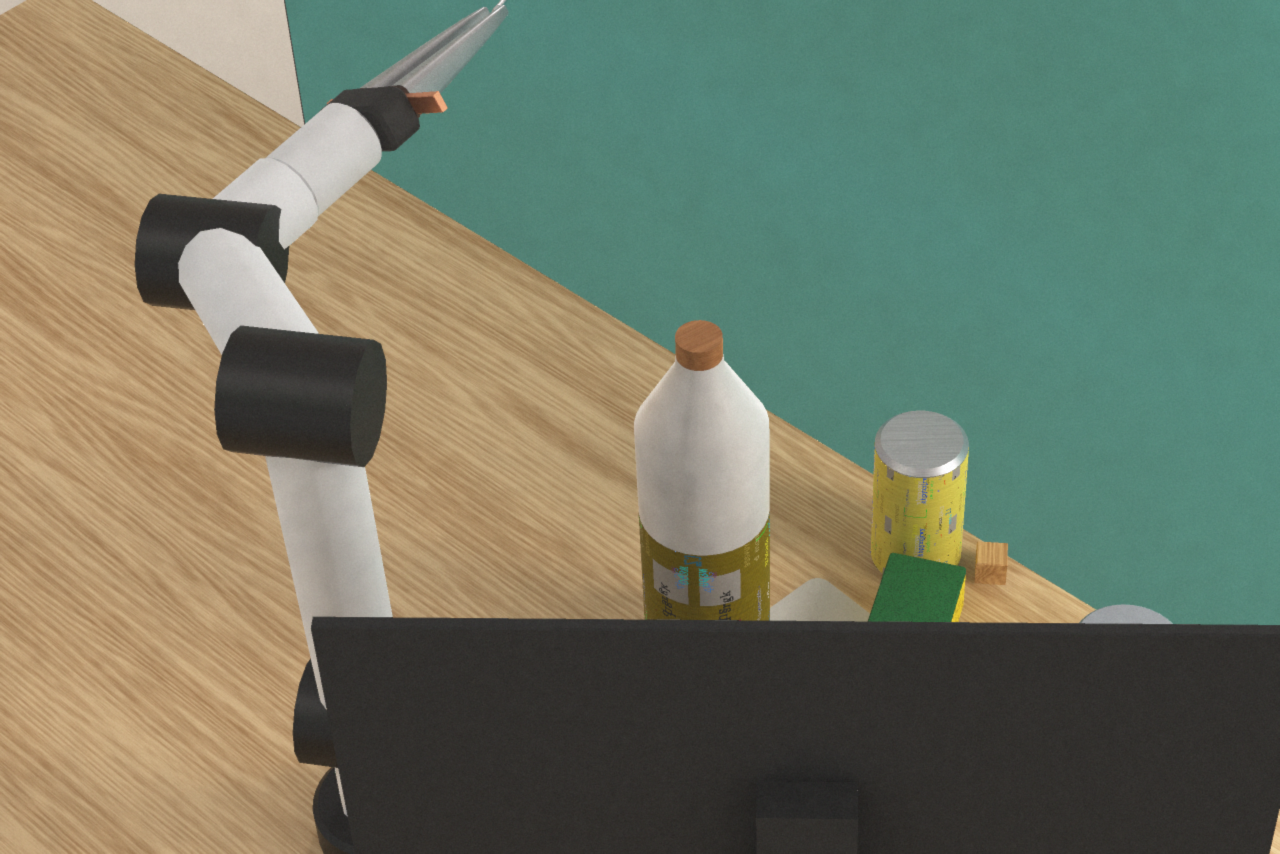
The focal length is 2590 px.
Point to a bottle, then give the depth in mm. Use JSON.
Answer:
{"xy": [703, 488], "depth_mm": 1657}

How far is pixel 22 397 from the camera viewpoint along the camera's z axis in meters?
2.060

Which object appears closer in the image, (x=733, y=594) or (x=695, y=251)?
(x=733, y=594)

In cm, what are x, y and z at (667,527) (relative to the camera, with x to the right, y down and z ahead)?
(1.8, 6.6, 169.4)

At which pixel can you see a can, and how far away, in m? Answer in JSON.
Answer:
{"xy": [919, 488], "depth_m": 1.805}

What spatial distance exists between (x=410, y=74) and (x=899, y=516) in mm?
462

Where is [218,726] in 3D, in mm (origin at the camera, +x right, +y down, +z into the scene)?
(-296, 210, 1815)

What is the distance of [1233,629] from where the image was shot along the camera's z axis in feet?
4.320

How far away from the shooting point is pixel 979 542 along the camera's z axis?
1880 mm

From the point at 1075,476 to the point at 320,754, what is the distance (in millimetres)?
843

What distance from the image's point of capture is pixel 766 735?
4.555 ft

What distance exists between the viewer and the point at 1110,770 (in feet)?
4.582

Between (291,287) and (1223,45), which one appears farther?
(291,287)

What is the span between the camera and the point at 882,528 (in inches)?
73.00

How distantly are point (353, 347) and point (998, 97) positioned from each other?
2.583ft

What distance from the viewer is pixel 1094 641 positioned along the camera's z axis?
1322 mm

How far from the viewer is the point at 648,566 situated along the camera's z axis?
174.4 cm

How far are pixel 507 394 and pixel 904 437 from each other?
1.205 feet
